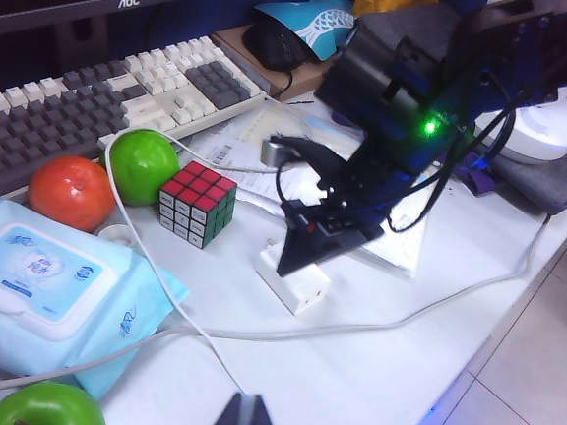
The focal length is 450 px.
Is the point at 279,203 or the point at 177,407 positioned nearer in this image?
the point at 177,407

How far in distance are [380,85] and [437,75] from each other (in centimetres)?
4.0

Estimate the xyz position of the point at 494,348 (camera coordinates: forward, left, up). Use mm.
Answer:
(1352, -645, -417)

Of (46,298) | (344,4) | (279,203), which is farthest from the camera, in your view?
(344,4)

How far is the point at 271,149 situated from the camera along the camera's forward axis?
16.19 inches

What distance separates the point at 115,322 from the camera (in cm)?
36.8

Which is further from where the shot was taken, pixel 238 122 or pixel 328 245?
pixel 238 122

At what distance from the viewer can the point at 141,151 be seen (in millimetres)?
462

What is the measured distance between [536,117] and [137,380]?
589mm

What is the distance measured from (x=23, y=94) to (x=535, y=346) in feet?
4.905

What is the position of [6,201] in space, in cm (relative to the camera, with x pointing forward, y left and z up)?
(42.2, 25.7, 1.0)

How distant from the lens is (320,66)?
0.747 metres

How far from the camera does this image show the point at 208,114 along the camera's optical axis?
589 mm

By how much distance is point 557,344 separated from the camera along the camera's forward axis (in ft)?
4.622

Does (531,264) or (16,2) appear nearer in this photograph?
(16,2)

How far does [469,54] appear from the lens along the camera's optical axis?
298 mm

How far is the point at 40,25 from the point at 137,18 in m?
0.237

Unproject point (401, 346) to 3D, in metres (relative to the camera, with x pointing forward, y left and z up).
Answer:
(0.450, -0.119, -0.136)

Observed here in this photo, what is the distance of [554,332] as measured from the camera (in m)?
1.441

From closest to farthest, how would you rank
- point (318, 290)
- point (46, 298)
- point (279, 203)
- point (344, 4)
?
point (46, 298) < point (318, 290) < point (279, 203) < point (344, 4)

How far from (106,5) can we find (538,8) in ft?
1.218

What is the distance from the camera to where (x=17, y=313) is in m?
0.356

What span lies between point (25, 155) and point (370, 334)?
15.84 inches
